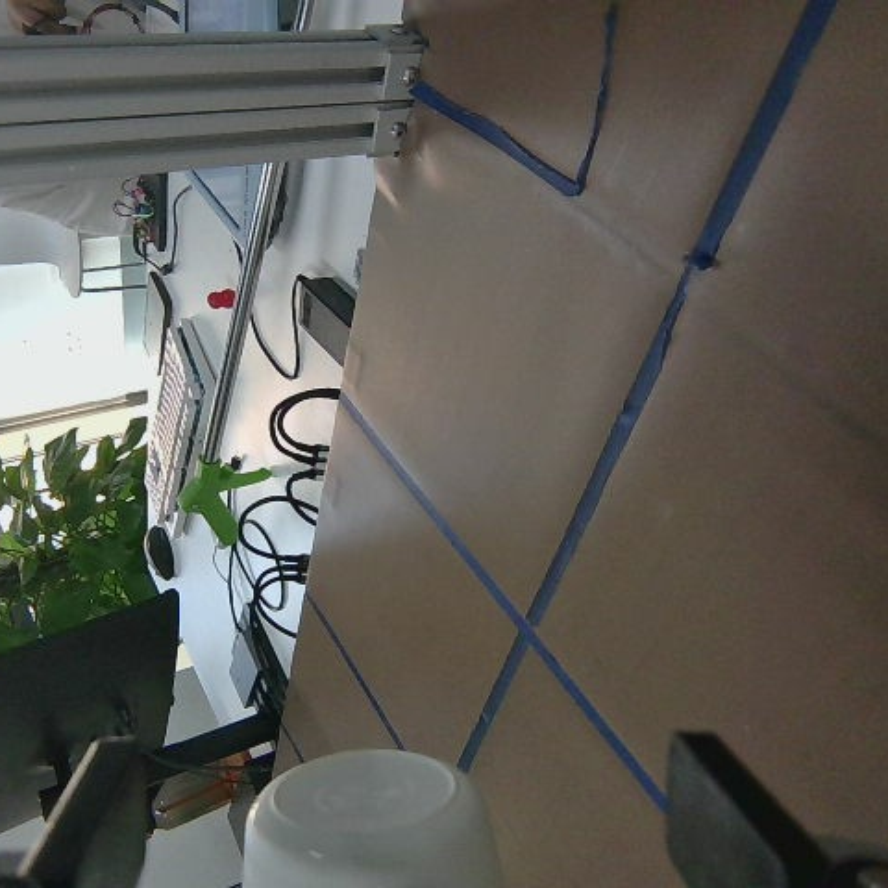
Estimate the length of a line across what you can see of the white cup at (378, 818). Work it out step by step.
Real span ≈ 5.6 cm
Edges: (248, 818), (487, 818)
Span in pixels = 487 - 248 = 239 px
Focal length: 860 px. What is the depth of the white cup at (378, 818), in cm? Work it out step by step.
Depth = focal length · real span / span in pixels = 860 · 5.6 / 239 = 20.2 cm
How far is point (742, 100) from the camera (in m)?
0.321
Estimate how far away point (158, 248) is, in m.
1.198
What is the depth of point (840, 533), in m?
0.325
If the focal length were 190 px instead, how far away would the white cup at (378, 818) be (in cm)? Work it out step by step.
Depth = focal length · real span / span in pixels = 190 · 5.6 / 239 = 4.5 cm
